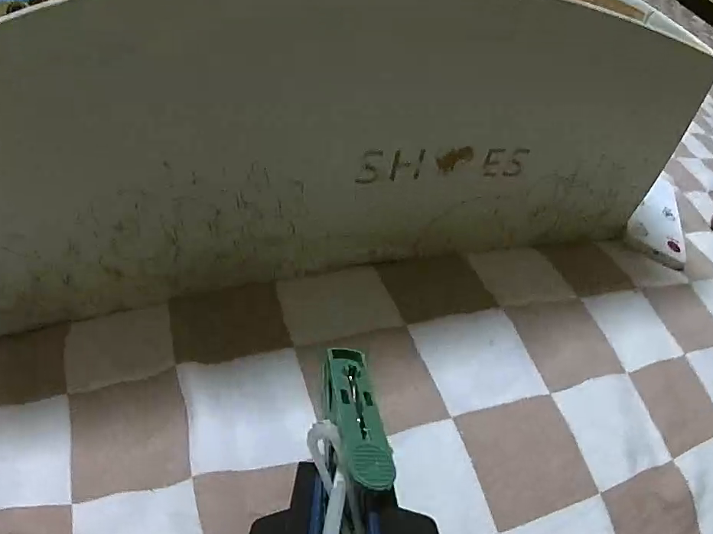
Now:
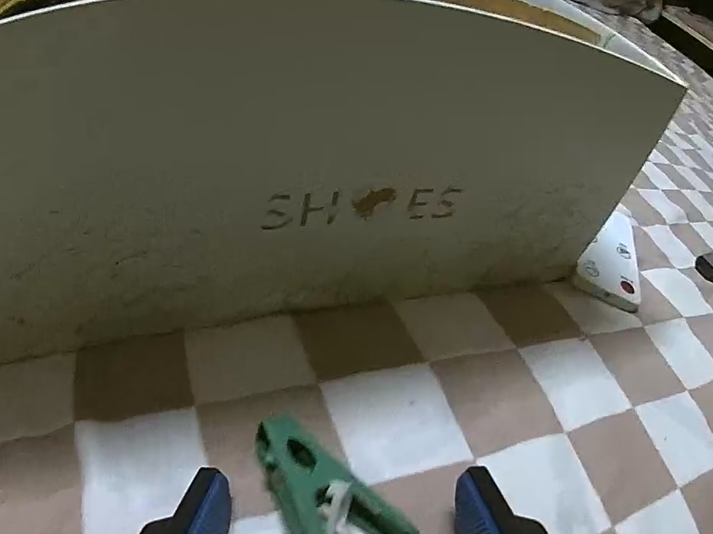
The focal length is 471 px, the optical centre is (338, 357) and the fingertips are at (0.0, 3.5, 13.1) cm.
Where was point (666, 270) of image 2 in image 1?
[708, 233]
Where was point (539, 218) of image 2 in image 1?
[593, 181]
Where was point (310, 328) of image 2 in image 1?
[392, 277]
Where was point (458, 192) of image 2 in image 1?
[526, 152]
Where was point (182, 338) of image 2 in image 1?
[274, 287]
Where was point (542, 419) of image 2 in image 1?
[605, 361]
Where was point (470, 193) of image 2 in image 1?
[536, 154]
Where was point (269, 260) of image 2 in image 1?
[357, 214]
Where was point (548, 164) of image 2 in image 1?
[601, 130]
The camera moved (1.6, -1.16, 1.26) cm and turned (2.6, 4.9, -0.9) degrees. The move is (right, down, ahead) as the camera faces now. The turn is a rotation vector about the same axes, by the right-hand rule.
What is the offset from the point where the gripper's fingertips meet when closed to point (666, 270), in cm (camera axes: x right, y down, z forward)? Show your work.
Same point in image 1: (708, 233)
Lens distortion: too large to triangulate
Depth: about 22.7 cm
Right of the camera: about 19.5 cm
Down from the camera: about -5.2 cm
Offset = (right, down, depth) - fingertips = (19.5, -5.2, 22.7) - (0.0, 3.5, 13.1) = (19.5, -8.7, 9.6) cm
Would the fingertips close on that exact spot? no
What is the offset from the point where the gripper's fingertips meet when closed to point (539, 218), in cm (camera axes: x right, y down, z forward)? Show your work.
Same point in image 1: (593, 181)
Lens distortion: too large to triangulate
Depth: about 16.4 cm
Right of the camera: about 7.7 cm
Down from the camera: about -5.4 cm
Offset = (right, down, depth) - fingertips = (7.7, -5.4, 16.4) - (0.0, 3.5, 13.1) = (7.7, -8.9, 3.3) cm
Would the fingertips close on that exact spot? no
